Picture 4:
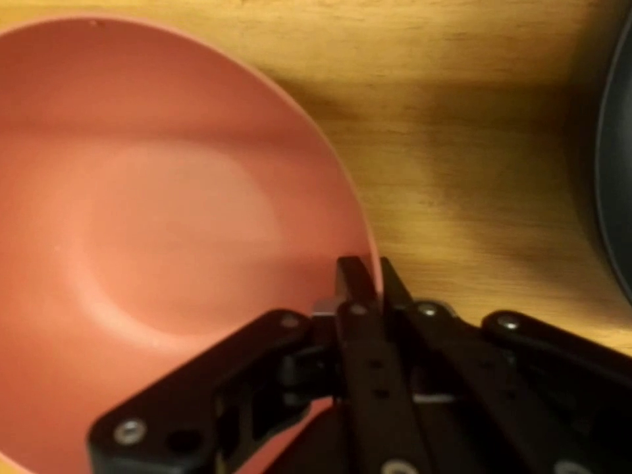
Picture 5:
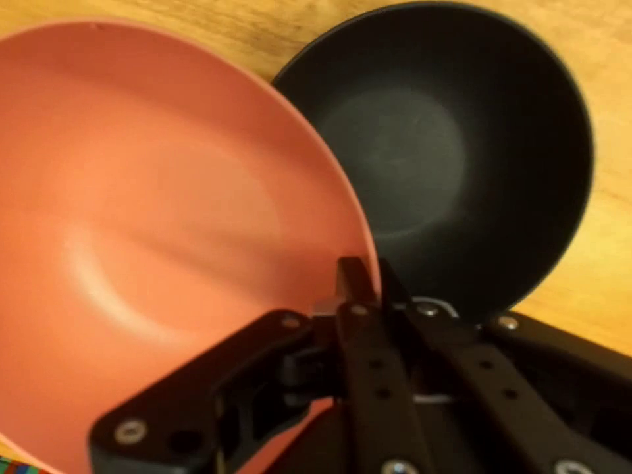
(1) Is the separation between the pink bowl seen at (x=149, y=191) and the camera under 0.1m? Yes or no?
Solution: no
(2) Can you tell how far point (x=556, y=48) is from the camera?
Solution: 0.274m
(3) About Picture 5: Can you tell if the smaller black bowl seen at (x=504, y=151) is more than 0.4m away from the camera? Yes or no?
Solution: no
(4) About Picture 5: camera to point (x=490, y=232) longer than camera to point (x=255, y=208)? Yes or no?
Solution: yes
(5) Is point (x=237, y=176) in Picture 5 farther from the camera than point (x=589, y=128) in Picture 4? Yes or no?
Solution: yes
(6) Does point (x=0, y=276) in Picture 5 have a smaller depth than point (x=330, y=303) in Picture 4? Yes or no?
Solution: no
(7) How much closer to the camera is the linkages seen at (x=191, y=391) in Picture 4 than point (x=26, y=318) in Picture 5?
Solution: 0.098m
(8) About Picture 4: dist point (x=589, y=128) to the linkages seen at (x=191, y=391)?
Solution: 0.116m
